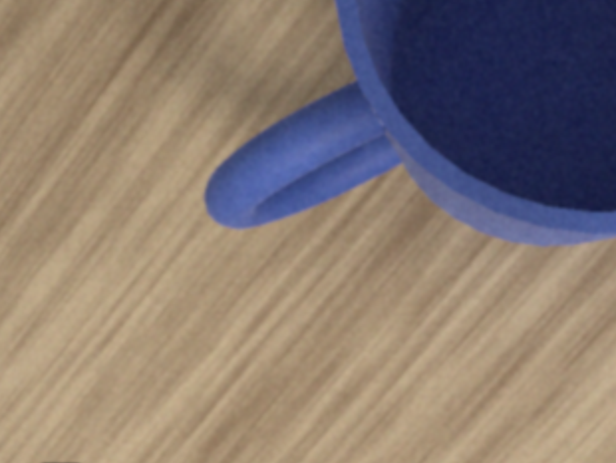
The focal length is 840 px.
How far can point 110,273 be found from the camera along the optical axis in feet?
0.704

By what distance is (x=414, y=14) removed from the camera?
200 millimetres

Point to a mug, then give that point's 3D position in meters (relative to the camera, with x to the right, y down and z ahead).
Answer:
(597, 22), at (0.063, -0.045, 0.193)

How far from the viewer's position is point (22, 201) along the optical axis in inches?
8.64

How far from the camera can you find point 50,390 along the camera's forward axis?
216mm

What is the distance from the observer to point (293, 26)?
20.9cm

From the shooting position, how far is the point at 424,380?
200 mm

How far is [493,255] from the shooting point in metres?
0.198

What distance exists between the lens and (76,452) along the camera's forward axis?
0.703 feet
